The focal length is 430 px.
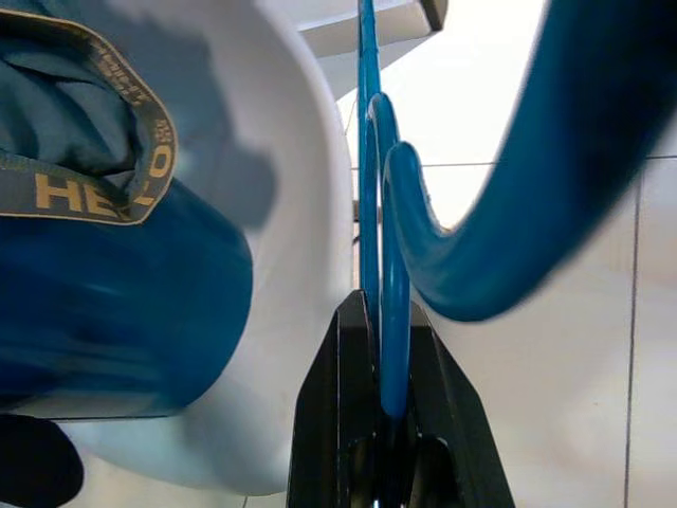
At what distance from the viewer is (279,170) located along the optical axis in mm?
425

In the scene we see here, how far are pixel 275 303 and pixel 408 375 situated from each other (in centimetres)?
32.3

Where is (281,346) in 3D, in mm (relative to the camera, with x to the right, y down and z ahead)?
(-48, 85, 358)

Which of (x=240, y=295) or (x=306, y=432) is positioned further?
(x=240, y=295)

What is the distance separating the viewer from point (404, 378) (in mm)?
70

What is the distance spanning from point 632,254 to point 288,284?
0.514 meters

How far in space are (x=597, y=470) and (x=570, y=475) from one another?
33 millimetres

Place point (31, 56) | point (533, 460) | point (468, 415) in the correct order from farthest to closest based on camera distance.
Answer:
point (533, 460)
point (31, 56)
point (468, 415)

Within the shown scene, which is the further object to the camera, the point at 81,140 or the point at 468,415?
the point at 81,140

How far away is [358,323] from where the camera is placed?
3.36 inches

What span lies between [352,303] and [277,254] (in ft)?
1.059

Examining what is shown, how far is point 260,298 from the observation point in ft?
1.338

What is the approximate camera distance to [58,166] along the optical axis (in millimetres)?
214

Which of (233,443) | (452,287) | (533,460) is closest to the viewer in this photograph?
(452,287)

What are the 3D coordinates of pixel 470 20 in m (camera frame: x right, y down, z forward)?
(0.266, -0.455, 0.894)

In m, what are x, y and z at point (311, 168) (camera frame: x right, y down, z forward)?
(-0.025, -0.064, 0.374)

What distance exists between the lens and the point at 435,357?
0.248 ft

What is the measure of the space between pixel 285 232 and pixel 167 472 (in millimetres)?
257

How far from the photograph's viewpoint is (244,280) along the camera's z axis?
0.422 m

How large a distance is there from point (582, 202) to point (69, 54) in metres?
0.236

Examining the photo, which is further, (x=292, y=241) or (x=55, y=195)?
(x=292, y=241)

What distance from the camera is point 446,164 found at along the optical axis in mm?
789

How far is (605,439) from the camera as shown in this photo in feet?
1.856
